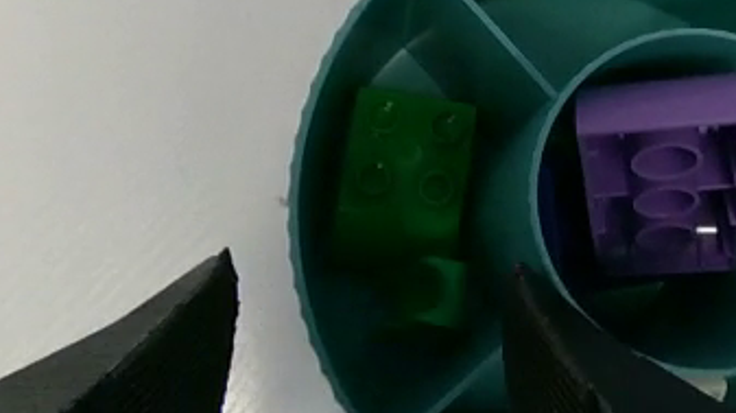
If the gripper closed right now aiming at the purple brick seen at (x=671, y=175), on which side of the purple brick seen at (x=671, y=175), from the camera's view, would the gripper close, left or right?
left
Which way should the gripper drift, left or right, to steer clear of the purple brick seen at (x=671, y=175)?
left
